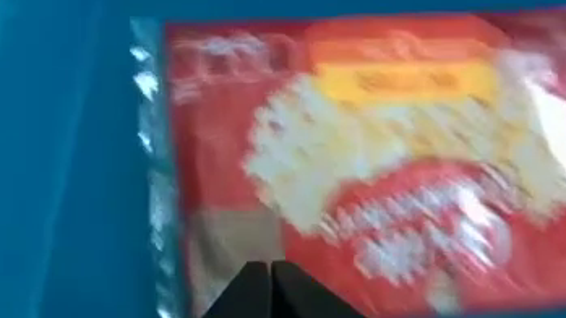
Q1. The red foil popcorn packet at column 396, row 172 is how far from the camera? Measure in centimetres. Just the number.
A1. 17.2

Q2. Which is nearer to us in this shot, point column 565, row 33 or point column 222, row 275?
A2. point column 222, row 275

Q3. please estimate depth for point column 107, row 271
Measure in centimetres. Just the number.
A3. 16.1

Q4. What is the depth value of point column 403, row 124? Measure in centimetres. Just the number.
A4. 17.8

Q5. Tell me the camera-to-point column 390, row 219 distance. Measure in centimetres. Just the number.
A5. 16.8

